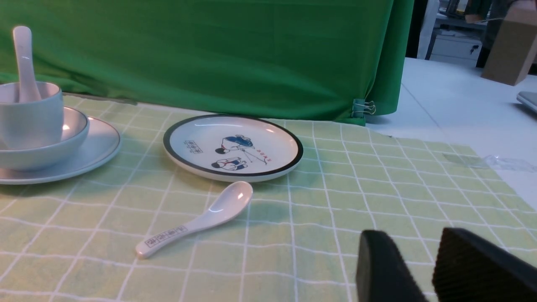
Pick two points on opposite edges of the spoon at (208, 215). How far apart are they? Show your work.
Actual size ≈ 13.4 cm
Edge pixels: (142, 258), (252, 188)
Size in the image = √((252 − 142)² + (258 − 188)²) = 130 px
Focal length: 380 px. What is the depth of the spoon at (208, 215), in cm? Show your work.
Depth = focal length × actual size / size in the image = 380 × 13.4 / 130 = 39.2 cm
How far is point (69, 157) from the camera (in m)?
0.460
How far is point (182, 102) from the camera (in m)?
0.650
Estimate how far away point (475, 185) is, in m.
0.513
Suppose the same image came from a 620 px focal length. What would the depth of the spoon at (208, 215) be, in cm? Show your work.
Depth = focal length × actual size / size in the image = 620 × 13.4 / 130 = 63.9 cm
